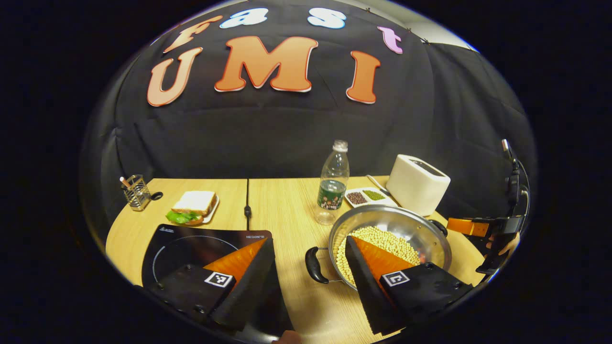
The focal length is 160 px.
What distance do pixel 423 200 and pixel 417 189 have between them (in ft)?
0.146

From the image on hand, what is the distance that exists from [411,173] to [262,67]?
62.2 centimetres

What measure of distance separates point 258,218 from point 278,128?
0.335 m

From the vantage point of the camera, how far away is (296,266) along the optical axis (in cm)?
24.0

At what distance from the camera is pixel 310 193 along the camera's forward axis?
488 mm

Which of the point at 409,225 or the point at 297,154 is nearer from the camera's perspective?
the point at 409,225

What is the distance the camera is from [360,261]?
9.6 centimetres

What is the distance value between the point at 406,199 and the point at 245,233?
1.550ft

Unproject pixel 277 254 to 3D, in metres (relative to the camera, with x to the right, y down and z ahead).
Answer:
(-0.056, 0.187, 0.265)

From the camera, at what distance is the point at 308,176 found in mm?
625

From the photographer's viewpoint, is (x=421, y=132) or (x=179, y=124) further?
(x=421, y=132)

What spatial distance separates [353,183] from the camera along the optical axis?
0.570m

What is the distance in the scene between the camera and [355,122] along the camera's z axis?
21.23 inches

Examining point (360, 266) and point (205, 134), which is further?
point (205, 134)

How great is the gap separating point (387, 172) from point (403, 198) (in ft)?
1.063

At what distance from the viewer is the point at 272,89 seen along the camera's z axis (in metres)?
0.427

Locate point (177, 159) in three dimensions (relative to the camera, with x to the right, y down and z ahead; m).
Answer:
(-0.534, -0.065, 0.468)

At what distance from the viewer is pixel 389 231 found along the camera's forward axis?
294 millimetres

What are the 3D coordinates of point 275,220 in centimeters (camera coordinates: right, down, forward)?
(-7.4, 13.5, 36.1)

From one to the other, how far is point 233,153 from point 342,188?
0.412 meters

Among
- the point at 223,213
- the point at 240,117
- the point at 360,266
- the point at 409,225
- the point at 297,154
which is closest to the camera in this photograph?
the point at 360,266

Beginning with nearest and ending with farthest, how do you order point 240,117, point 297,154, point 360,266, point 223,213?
point 360,266, point 223,213, point 240,117, point 297,154

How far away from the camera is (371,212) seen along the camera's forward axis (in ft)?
0.986
